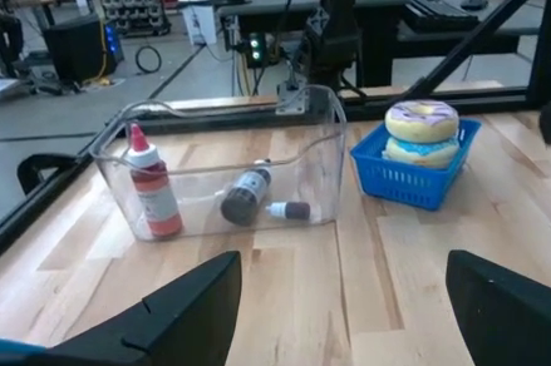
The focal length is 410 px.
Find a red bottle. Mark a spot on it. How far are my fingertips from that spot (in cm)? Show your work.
Where the fingertips would meet: pixel (347, 265), depth ≈ 11.0 cm
Red bottle: pixel (151, 178), depth ≈ 39.6 cm
Ahead = object depth − fingertip depth = 39.6 − 11.0 = 28.6 cm
Right of the fingertips ≈ -16.5 cm
Down from the fingertips ≈ -3.4 cm
Straight-line distance = √(ahead² + right² + down²) = √(28.6² + (-16.5)² + (-3.4)²) = 33.2 cm
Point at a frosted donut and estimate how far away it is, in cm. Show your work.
Pixel: (422, 122)
Edge pixels: (385, 121), (457, 121)
Size in the image = 457 − 385 = 72 px
Real size ≈ 7.7 cm
Distance from the camera = focal length × real size / size in the image = 410 × 7.7 / 72 = 43.8 cm
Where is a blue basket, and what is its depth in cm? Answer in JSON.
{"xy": [404, 183], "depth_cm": 44.4}
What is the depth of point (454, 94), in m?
0.713
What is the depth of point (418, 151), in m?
0.443
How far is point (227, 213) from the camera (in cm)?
42.5
